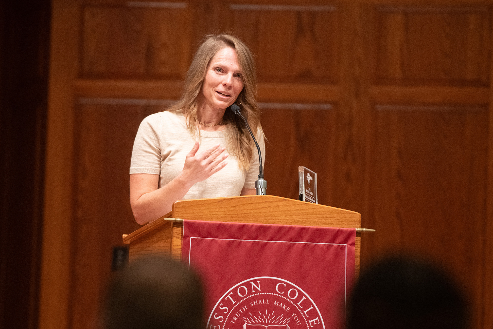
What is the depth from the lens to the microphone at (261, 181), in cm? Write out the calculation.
Edges: (238, 105), (264, 195)
Real size across the line of sight ~ 28.4 cm
Apparent size = sqrt((264 - 238)**2 + (195 - 105)**2) = 94 px
Focal length ~ 3210 px
Distance from the camera = focal length * real size / apparent size = 3210 * 28.4 / 94 = 969.8 cm
